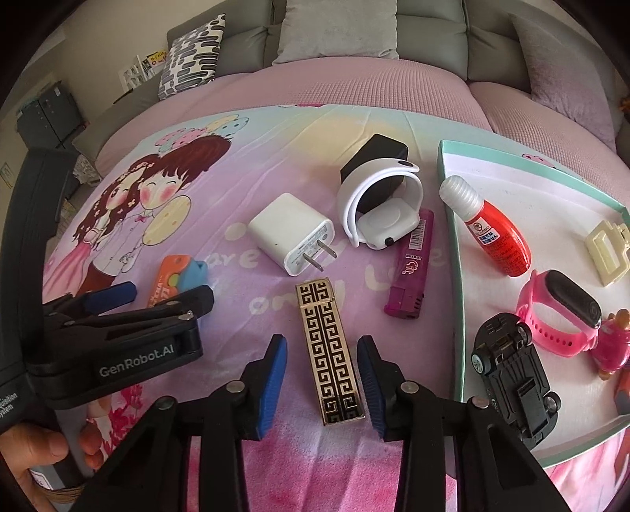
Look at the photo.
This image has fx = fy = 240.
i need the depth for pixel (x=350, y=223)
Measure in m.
0.140 metres.
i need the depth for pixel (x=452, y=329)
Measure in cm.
12.1 centimetres.
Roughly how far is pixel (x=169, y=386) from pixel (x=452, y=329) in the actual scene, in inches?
7.1 inches.
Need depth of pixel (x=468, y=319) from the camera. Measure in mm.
118 millimetres.
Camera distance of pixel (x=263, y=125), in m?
0.271 metres.
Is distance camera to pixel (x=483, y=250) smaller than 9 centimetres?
Nope.
